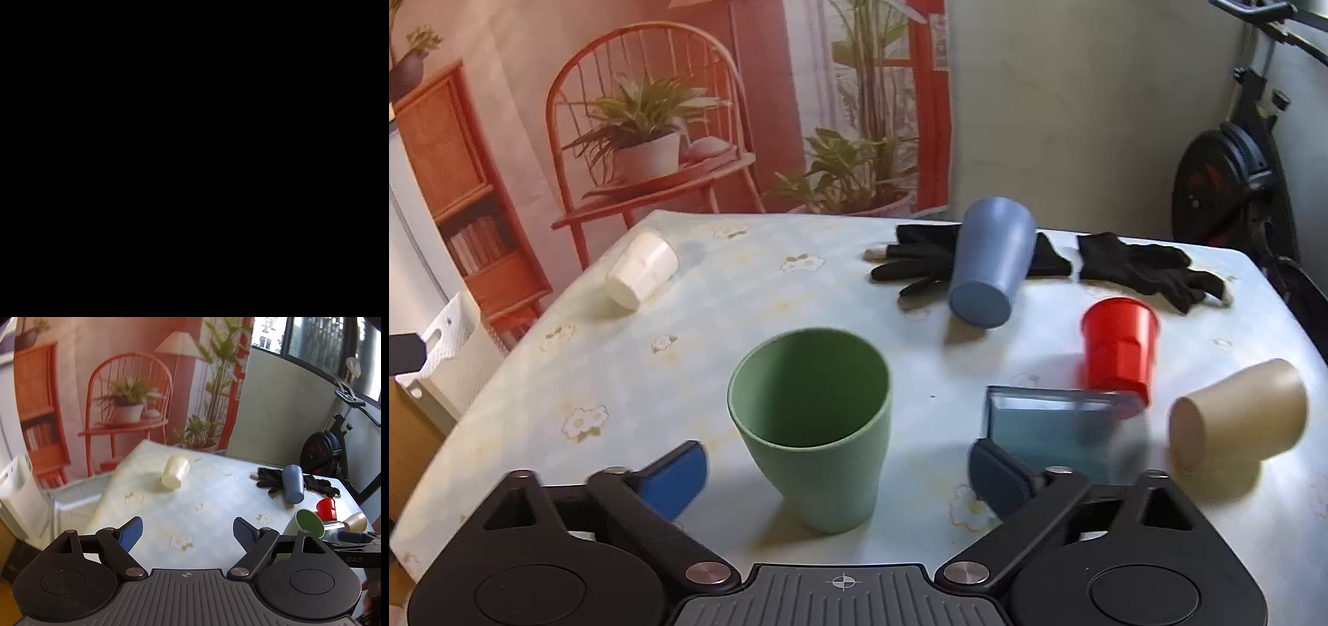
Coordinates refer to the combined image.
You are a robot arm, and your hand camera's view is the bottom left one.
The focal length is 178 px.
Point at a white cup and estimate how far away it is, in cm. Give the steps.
Pixel: (175, 474)
Edge pixels: (167, 488), (183, 455)
Size in the image = √((183 − 167)² + (488 − 455)²) = 37 px
True size ≈ 8.9 cm
Distance from the camera = focal length × true size ÷ size in the image = 178 × 8.9 ÷ 37 = 42.8 cm
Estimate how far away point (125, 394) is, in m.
0.688
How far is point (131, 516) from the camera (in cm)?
34.2
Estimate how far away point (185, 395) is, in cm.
85.2
